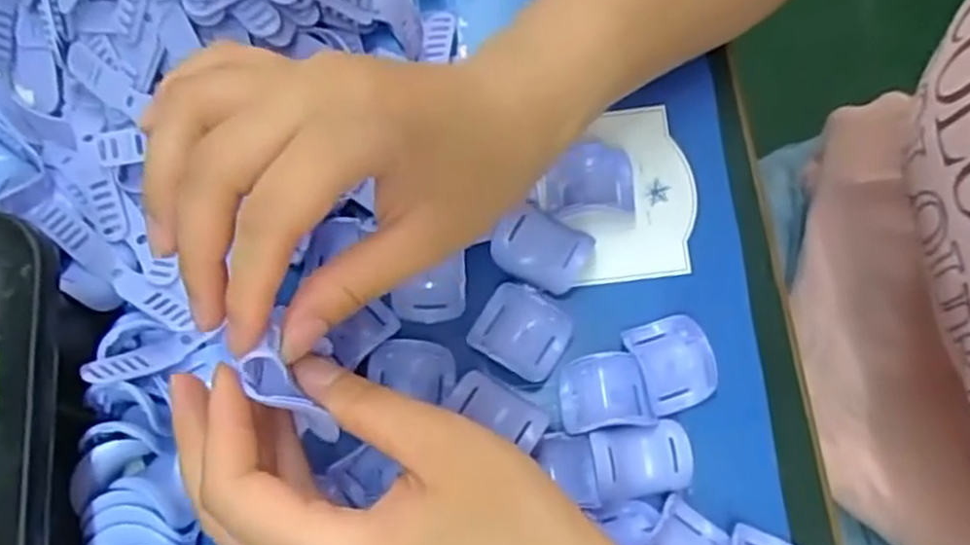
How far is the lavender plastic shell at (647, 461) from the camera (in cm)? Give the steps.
Edge pixels: (594, 469), (693, 451)
Physical span ~ 4.0 cm
Span in the image = sqrt((693 - 594)**2 + (469 - 451)**2) = 101 px
Focal length ~ 780 px
Depth = focal length * physical span / span in the image = 780 * 4.0 / 101 = 30.9 cm
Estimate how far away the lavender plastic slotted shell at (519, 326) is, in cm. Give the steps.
Edge pixels: (483, 308), (561, 356)
Physical span ~ 3.9 cm
Span in the image = sqrt((561 - 483)**2 + (356 - 308)**2) = 92 px
Depth = focal length * physical span / span in the image = 780 * 3.9 / 92 = 33.1 cm
